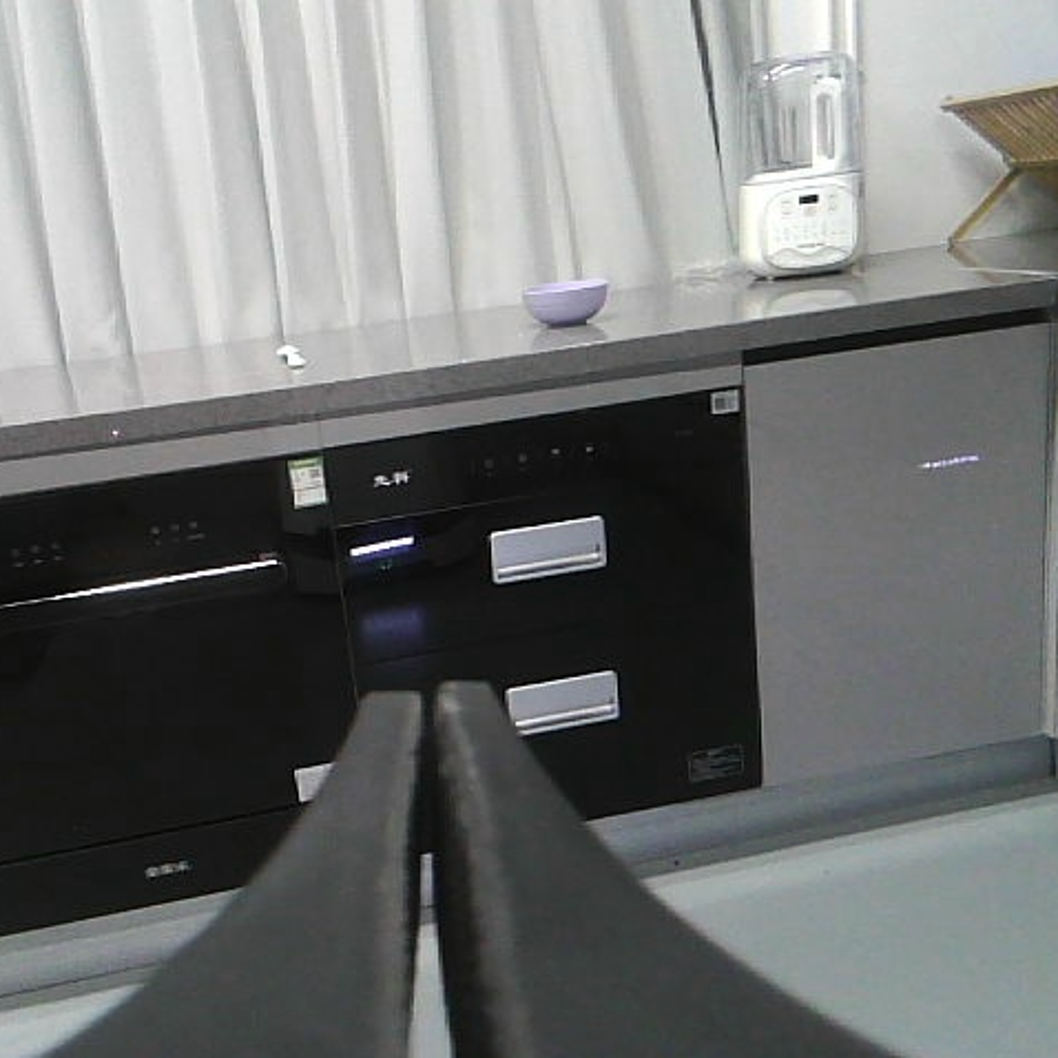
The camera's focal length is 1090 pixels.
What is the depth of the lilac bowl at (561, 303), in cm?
161.4
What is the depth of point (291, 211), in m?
1.97
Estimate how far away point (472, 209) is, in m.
2.05
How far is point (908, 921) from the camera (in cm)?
150.3
